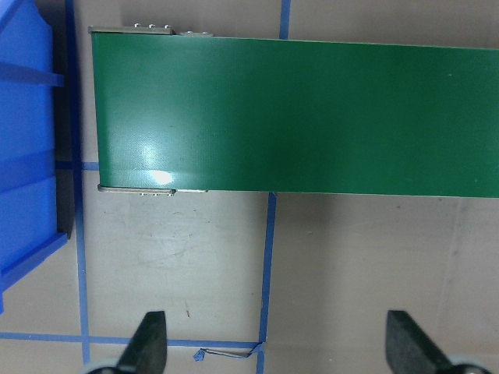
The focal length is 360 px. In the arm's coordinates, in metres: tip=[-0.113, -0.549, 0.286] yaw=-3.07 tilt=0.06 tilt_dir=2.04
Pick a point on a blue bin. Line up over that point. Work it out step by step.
Blue bin: at (30, 238)
Where the gripper would land: (257, 193)
Error right in the picture ≈ -0.248 m
Error up in the picture ≈ -0.031 m
Picture right, in the arm's axes = (cos(yaw), sin(yaw)) = (cos(-3.07), sin(-3.07)) = (-0.997, -0.072)
Picture up, in the arm's axes = (-sin(yaw), cos(yaw)) = (0.072, -0.997)
Move = error right × picture right + error up × picture up = -0.248 × (-0.997, -0.072) + (-0.031) × (0.072, -0.997) = (0.245, 0.049) m
Goal = tip + move = (-0.113, -0.549) + (0.245, 0.049) = (0.132, -0.500) m
Length of the move = √(0.245² + 0.049²) = 0.250 m
Lined up before moving (within 0.02 m)? 0.250 ≥ 0.02, so no
